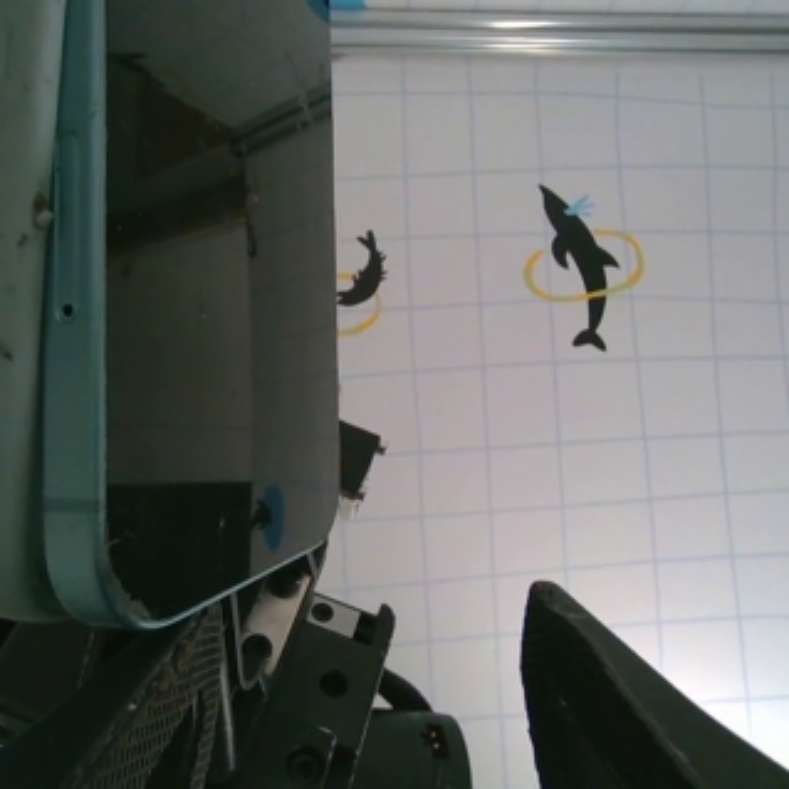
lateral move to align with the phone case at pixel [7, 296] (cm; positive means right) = -4.1
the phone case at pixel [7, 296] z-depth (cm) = 7.1
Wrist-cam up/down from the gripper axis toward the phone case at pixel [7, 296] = up
